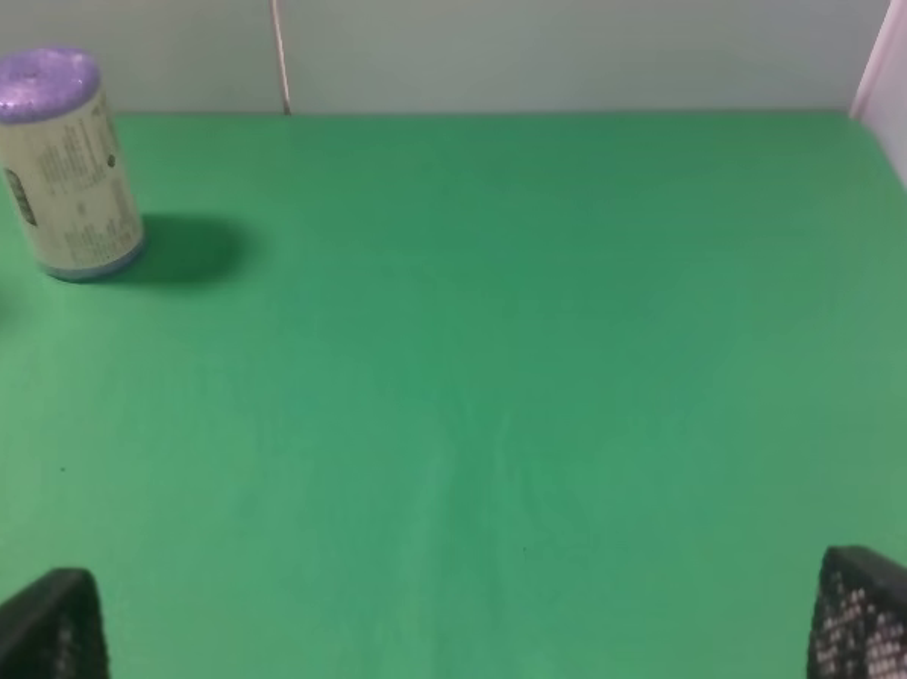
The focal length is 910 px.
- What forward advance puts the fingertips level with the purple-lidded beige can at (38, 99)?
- Roughly 35 cm
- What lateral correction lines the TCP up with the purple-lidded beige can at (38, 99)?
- Left 18 cm
